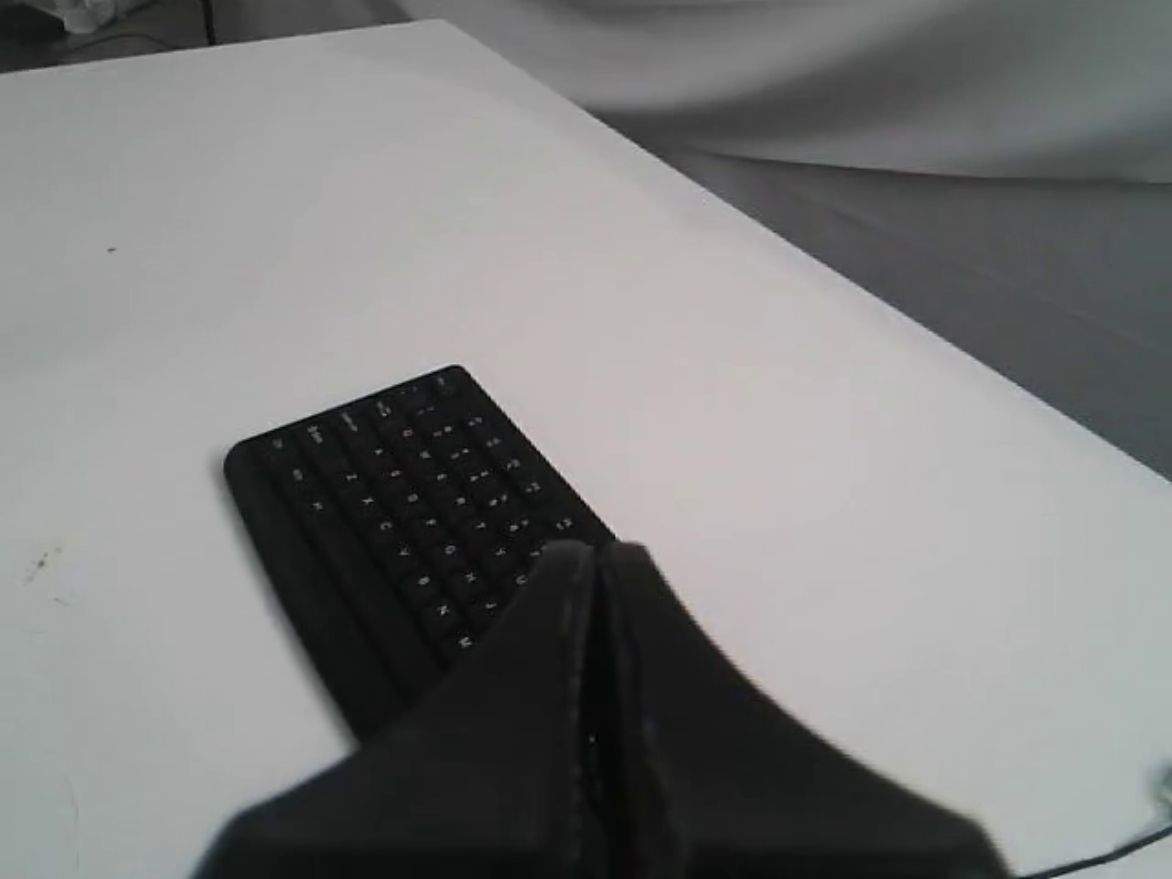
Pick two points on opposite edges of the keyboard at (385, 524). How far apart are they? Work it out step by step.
Actual span ≈ 15.2 cm
Edge pixels: (282, 607), (512, 423)
Span in the image = √((512 − 282)² + (607 − 423)²) = 295 px
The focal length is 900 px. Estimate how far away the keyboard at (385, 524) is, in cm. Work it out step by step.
Depth = focal length × actual span ÷ span in the image = 900 × 15.2 ÷ 295 = 46.4 cm
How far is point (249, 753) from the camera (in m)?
0.362
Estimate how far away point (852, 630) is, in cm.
44.4
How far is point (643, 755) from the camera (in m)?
0.067
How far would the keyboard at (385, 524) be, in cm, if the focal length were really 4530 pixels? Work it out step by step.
Depth = focal length × actual span ÷ span in the image = 4530 × 15.2 ÷ 295 = 233.4 cm
